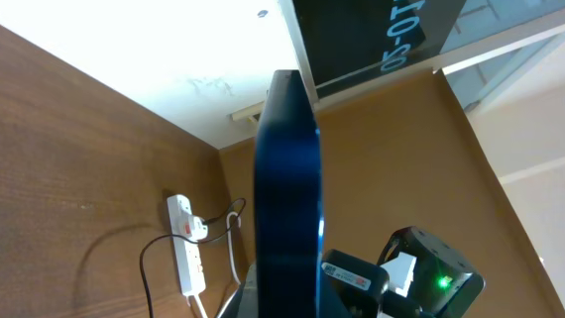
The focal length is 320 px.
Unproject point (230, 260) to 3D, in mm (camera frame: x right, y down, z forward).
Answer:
(-146, 285, 910)

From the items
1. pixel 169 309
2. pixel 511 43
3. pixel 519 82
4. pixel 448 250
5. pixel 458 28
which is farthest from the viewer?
pixel 519 82

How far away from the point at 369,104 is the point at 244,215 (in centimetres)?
55.5

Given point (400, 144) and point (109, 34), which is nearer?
point (109, 34)

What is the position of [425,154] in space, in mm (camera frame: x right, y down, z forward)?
(436, -15, 969)

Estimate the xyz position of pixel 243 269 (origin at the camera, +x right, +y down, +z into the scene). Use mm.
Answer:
(-118, 336, 978)

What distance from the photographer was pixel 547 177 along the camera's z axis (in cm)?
154.2

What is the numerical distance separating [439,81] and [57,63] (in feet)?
3.312

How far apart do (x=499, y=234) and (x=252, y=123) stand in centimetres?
77.1

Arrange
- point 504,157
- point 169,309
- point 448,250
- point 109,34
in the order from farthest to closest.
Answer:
point 504,157
point 169,309
point 109,34
point 448,250

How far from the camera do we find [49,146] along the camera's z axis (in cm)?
44.6

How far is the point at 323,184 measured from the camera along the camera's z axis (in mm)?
1012

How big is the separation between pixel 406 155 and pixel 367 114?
182 mm

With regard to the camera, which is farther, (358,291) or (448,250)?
(448,250)

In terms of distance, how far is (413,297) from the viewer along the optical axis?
24.9cm

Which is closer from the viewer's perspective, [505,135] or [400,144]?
[400,144]

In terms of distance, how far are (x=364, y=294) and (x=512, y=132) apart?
1855 mm

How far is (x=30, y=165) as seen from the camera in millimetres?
407

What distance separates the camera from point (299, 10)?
0.654 metres

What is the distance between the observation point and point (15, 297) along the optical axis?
0.338 metres

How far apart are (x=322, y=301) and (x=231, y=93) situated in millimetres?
766

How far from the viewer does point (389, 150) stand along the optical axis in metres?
0.998

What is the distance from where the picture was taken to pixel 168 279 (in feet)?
1.966
